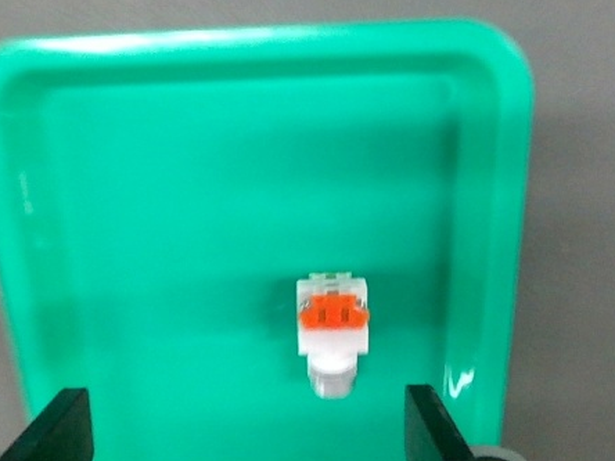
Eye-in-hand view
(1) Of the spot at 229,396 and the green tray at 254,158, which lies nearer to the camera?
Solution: The nearer one is the green tray at 254,158.
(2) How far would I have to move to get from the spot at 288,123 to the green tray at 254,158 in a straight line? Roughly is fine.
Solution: 26 mm
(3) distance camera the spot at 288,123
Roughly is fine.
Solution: That's 274 mm.
